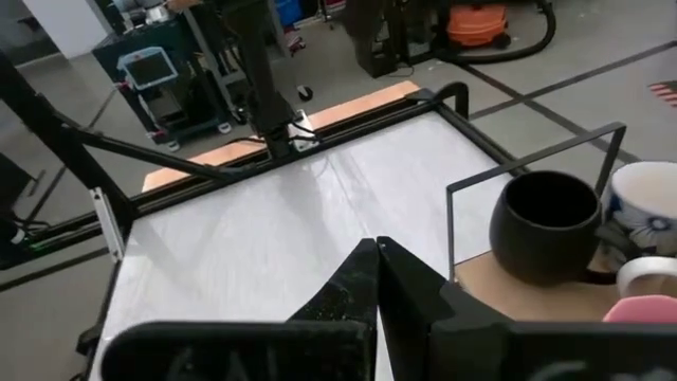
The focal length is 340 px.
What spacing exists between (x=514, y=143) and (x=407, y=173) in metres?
1.562

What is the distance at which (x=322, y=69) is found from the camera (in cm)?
329.6

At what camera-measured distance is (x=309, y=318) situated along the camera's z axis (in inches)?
2.29

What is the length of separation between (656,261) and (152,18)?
9.146 feet

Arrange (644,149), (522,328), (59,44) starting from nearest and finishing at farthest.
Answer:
(522,328) < (644,149) < (59,44)

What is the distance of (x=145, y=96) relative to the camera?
2.533m

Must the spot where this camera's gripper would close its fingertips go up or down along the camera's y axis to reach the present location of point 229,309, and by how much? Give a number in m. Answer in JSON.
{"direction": "down", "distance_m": 0.158}

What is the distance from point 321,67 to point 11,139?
345.5 centimetres

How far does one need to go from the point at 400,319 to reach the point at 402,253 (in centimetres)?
2.0

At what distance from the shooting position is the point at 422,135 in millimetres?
730

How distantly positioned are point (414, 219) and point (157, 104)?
2.638 m

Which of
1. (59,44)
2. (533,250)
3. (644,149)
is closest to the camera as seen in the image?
(533,250)

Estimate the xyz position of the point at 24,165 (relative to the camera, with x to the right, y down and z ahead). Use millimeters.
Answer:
(-2888, -248, 3095)

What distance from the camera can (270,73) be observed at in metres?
0.596

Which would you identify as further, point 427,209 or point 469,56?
point 469,56

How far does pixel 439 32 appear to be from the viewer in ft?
9.812

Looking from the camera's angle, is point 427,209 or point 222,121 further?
point 222,121

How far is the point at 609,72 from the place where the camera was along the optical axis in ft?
7.370

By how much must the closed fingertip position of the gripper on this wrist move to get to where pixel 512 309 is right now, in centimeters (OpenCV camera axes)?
(17.8, 11.0, 26.3)

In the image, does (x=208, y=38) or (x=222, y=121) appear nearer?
(x=208, y=38)

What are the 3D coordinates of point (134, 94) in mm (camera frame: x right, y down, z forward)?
(-1509, -720, 2490)

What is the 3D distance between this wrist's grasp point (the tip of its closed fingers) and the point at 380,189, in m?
0.532

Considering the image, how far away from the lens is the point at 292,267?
1.797 ft

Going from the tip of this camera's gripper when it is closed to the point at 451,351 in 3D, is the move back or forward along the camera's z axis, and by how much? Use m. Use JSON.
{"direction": "back", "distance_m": 0.059}

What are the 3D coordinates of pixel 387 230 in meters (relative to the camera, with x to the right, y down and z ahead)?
(0.078, 0.061, 0.561)

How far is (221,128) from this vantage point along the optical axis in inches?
111.18

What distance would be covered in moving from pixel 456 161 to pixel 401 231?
0.195 metres
